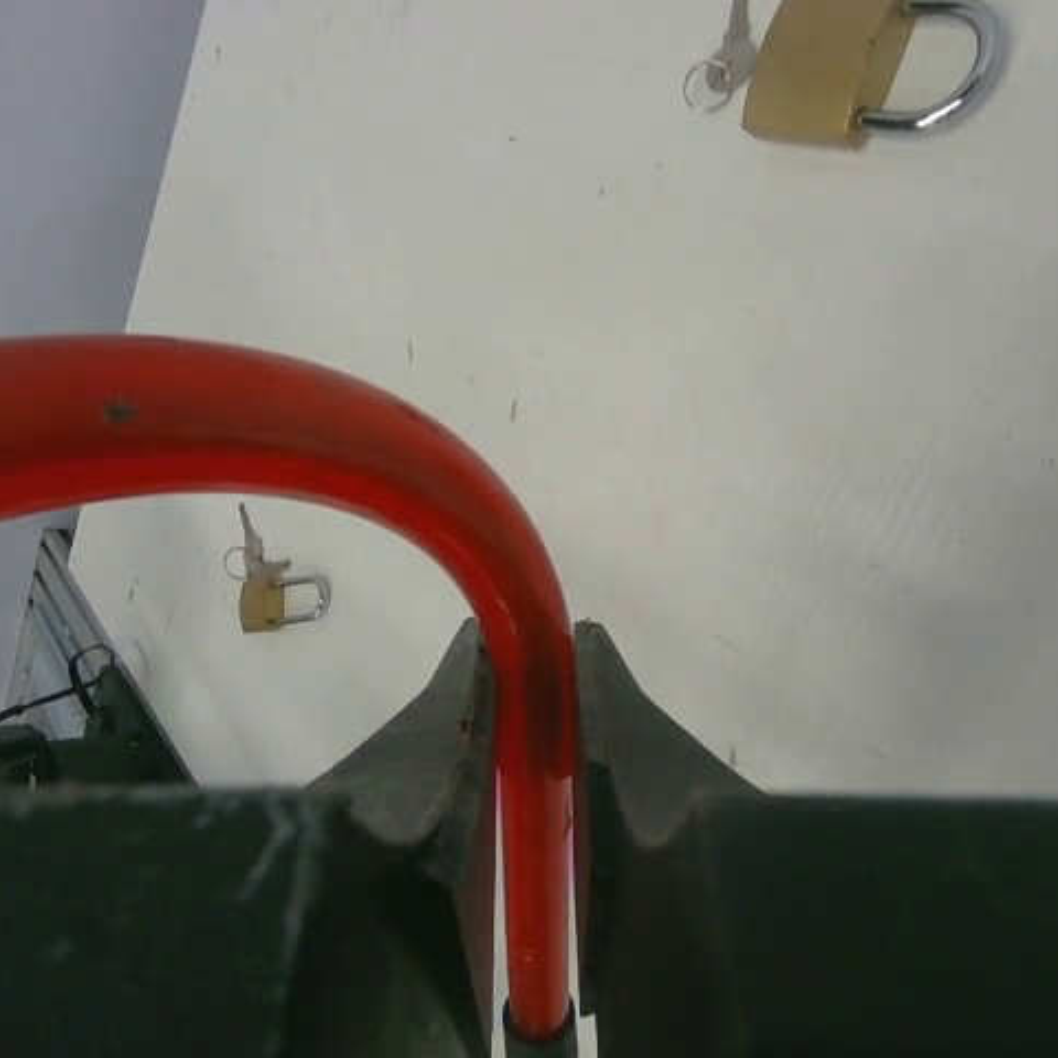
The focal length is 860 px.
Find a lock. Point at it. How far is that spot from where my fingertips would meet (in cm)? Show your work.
Where the fingertips would meet: pixel (539, 636), depth ≈ 14.9 cm
Lock: pixel (832, 54), depth ≈ 25.3 cm
Forward = object depth − fingertip depth = 25.3 − 14.9 = 10.4 cm
Right of the fingertips ≈ 8.6 cm
Down from the fingertips ≈ -16.1 cm
Total distance = √(forward² + right² + down²) = √(10.4² + 8.6² + (-16.1)²) = 21.0 cm
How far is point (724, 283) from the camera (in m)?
0.293
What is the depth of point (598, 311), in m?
0.332
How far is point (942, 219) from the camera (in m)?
0.244
